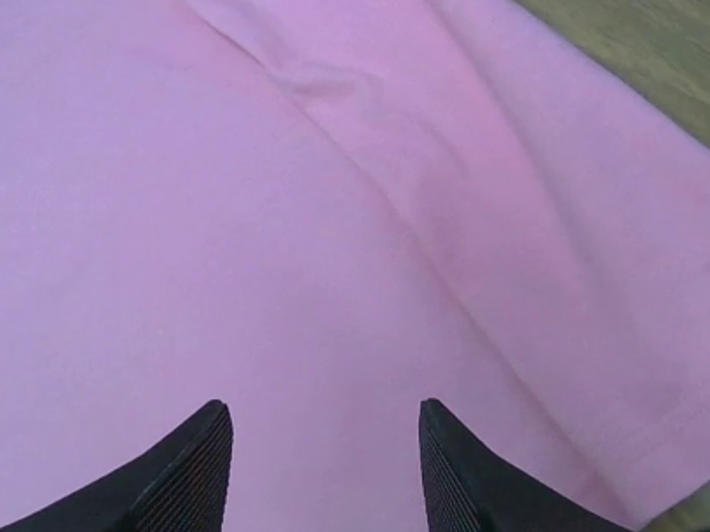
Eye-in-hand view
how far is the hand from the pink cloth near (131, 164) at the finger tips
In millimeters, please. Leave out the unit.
198
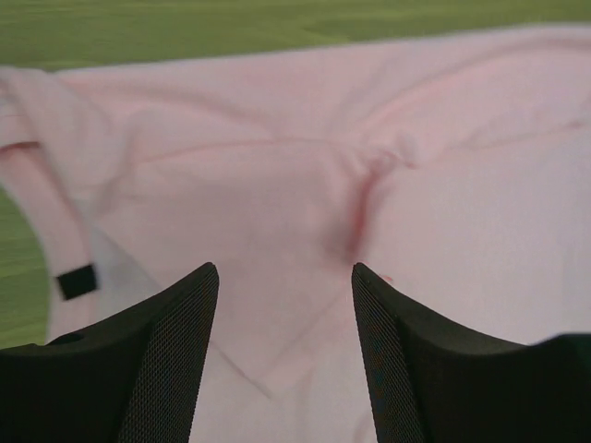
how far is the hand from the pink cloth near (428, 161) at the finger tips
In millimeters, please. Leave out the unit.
171
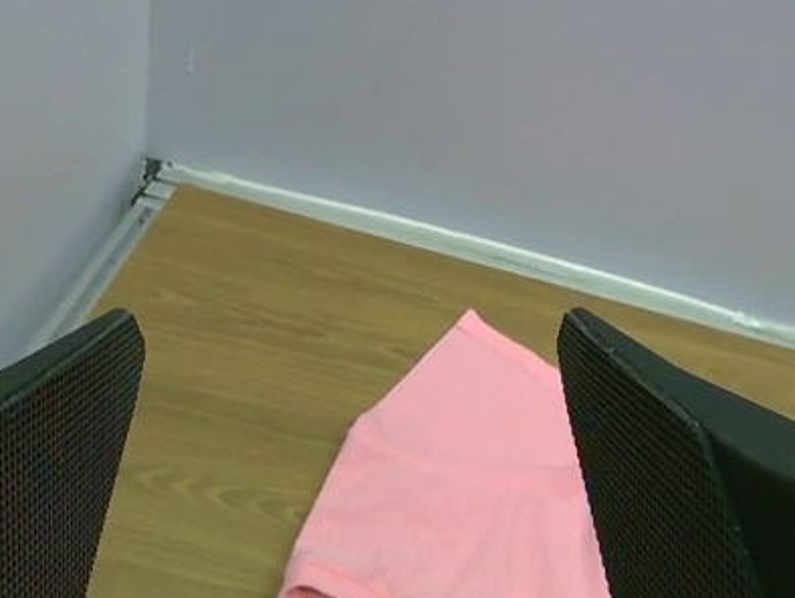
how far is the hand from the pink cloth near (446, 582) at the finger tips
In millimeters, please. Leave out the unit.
392
